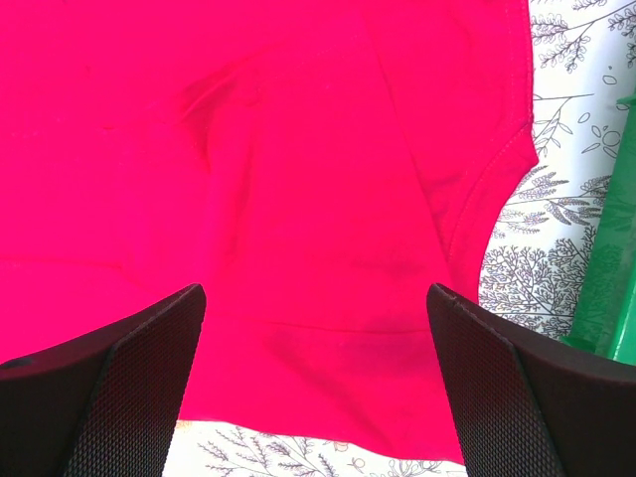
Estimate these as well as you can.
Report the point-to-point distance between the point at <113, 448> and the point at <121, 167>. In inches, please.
8.0 in
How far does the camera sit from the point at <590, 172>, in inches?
8.1 in
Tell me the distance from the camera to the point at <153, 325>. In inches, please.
4.1 in
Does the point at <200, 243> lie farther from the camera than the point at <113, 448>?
yes
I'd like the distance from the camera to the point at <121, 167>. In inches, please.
9.7 in
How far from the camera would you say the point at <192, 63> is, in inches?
8.9 in
